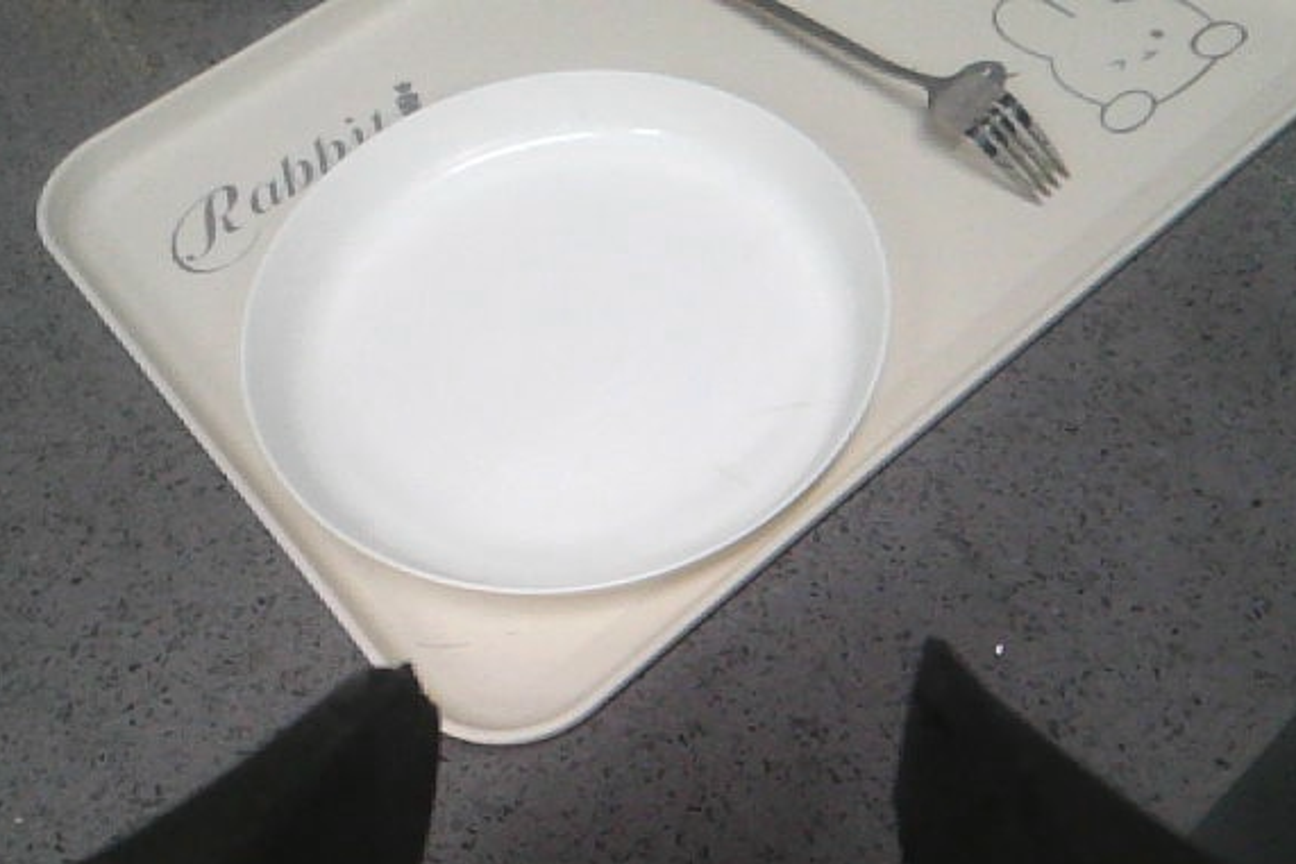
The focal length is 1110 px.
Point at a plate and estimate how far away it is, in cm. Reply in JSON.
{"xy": [566, 329], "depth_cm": 33.4}
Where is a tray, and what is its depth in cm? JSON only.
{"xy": [162, 209], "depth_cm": 37.6}
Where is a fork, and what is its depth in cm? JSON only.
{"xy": [970, 103], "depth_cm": 35.4}
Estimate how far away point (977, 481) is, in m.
0.303
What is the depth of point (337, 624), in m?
0.297
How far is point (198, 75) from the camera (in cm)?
41.2
